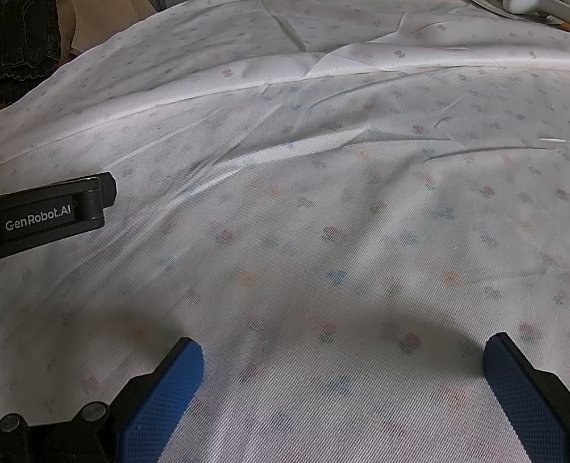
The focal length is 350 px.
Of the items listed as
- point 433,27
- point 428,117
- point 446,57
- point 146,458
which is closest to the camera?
point 146,458

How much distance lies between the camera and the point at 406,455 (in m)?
0.088

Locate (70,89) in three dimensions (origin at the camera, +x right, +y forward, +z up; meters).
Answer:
(-0.253, 0.321, 0.160)

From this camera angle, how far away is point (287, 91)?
0.732ft

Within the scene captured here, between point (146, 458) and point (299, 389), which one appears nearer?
point (146, 458)

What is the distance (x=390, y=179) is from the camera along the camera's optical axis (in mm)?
160

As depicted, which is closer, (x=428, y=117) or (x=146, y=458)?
(x=146, y=458)

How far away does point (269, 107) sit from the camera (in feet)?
0.703

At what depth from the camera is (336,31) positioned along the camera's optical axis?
0.288 metres

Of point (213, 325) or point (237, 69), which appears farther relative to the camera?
point (237, 69)

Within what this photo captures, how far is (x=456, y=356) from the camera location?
4.13 inches

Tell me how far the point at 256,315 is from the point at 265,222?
0.147ft

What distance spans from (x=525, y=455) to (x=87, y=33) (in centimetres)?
75.7

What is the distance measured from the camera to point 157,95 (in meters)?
0.231

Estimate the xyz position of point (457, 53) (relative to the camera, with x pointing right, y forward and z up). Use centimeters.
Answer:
(13.0, 22.4, 14.3)

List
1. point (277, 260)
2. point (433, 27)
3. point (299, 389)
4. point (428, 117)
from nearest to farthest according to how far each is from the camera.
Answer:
point (299, 389) < point (277, 260) < point (428, 117) < point (433, 27)

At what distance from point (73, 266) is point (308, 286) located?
0.124 meters

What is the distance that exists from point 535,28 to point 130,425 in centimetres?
41.1

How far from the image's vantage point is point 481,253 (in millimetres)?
128

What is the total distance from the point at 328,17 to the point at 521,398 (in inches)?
14.59

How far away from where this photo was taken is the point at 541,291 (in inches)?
4.40

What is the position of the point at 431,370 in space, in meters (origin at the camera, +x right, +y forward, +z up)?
(0.048, 0.104, -0.048)

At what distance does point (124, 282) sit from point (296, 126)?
127 millimetres
